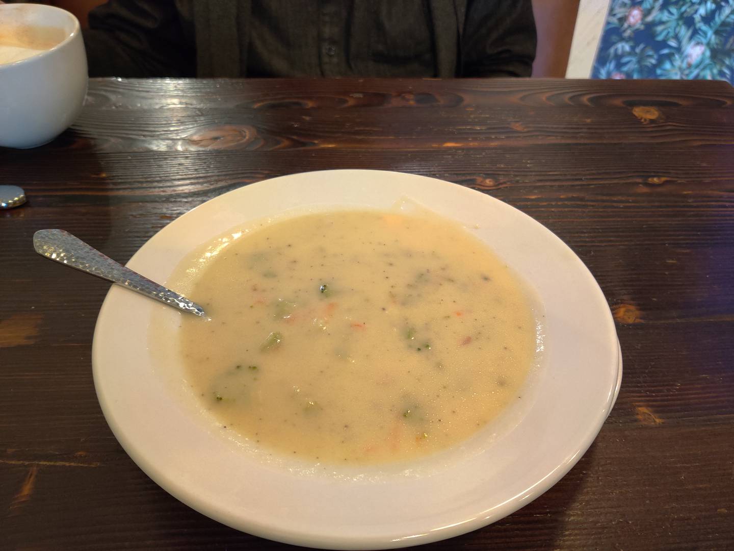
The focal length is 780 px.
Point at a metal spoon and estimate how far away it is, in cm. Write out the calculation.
Location: (105, 267)
Edges: (33, 235), (205, 315)
Span in the image = sqrt((205 - 33)^2 + (315 - 235)^2) = 190 px
Actual span: about 9.9 cm
Distance = focal length * actual span / span in the image = 780 * 9.9 / 190 = 40.6 cm
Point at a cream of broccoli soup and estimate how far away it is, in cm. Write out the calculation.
Location: (357, 334)
Edges: (180, 334), (535, 334)
Span in the image = 535 - 180 = 355 px
Actual span: about 17.4 cm
Distance = focal length * actual span / span in the image = 780 * 17.4 / 355 = 38.2 cm
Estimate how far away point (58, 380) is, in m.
0.387
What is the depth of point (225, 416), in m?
0.344
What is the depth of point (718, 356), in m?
0.406
